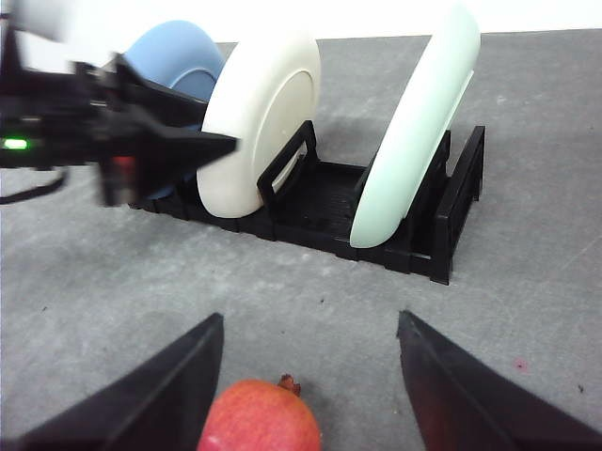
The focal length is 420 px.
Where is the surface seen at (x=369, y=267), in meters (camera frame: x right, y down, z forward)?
(0.054, 0.039, 0.383)

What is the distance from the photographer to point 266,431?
232 millimetres

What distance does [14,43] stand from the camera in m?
0.267

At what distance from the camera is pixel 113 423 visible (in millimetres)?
71

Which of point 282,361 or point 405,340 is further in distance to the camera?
point 282,361

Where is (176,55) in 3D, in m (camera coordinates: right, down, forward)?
(-0.124, -0.158, 0.400)

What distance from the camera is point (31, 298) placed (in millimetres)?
458

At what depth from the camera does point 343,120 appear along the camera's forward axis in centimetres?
56.4

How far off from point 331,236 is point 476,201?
0.474ft

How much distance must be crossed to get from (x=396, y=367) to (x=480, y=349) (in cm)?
6.2

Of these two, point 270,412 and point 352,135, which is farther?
point 352,135

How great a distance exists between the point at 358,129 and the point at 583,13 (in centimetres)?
35.4

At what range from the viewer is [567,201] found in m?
0.384

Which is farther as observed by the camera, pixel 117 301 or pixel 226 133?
pixel 117 301

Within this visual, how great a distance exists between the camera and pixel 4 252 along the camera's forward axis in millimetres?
528

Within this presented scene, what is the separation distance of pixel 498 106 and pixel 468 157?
0.682 ft

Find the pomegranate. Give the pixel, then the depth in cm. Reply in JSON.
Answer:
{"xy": [260, 419], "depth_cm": 23.7}

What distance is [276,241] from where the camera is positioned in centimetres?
43.4
